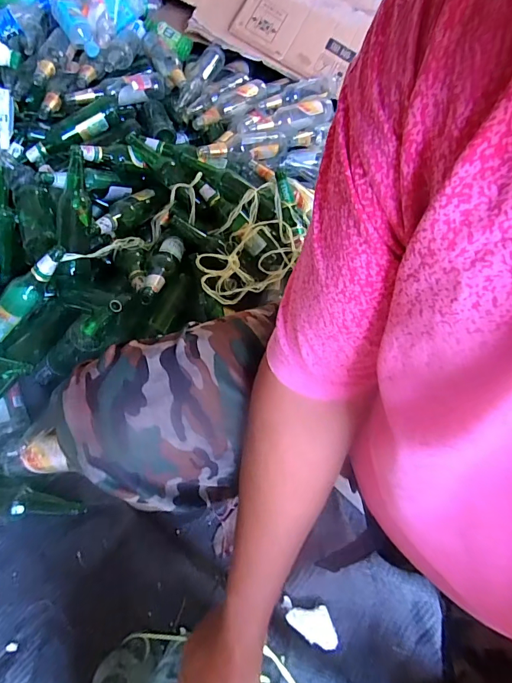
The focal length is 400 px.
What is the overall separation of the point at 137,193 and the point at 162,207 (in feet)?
0.219

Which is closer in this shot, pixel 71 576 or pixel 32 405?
pixel 71 576

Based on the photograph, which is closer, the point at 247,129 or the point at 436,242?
the point at 436,242

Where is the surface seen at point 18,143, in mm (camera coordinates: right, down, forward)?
(-568, -477, 817)

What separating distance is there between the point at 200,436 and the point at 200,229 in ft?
2.023

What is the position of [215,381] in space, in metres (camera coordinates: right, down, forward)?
(-0.040, 0.028, 0.373)

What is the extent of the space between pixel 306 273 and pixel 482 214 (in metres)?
0.126

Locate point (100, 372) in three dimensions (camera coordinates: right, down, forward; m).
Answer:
(-0.139, 0.020, 0.347)

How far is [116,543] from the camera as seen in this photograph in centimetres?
77.3

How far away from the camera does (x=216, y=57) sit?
3.204ft

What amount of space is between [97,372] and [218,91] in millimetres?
954

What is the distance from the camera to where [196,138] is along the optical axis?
1077 mm

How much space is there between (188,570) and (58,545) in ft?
0.764

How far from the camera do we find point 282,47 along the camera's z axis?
1033mm

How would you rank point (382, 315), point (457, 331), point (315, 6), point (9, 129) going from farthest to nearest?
point (315, 6), point (9, 129), point (382, 315), point (457, 331)

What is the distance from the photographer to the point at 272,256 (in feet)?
2.988

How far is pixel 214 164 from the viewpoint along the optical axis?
0.887 m

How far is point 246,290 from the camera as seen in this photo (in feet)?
2.875

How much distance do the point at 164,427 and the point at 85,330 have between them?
452 mm

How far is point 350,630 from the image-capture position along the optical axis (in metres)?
0.762

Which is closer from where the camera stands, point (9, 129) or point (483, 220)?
point (483, 220)

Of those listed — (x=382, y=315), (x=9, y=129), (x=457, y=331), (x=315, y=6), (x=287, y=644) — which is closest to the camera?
(x=457, y=331)

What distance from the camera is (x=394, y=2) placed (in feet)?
0.534
